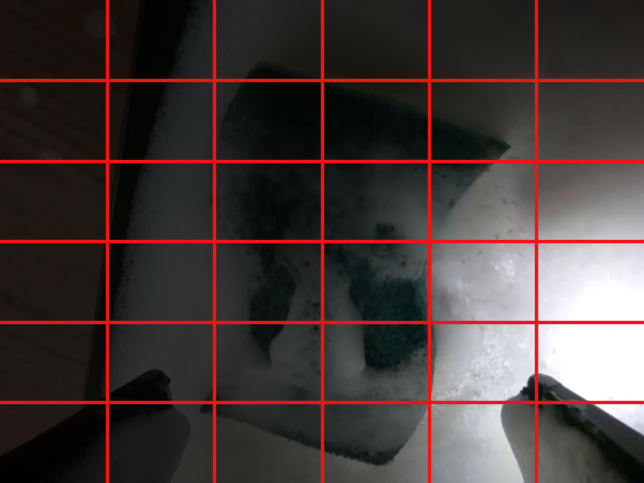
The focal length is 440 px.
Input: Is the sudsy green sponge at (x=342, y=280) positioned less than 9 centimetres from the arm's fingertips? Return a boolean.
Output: true
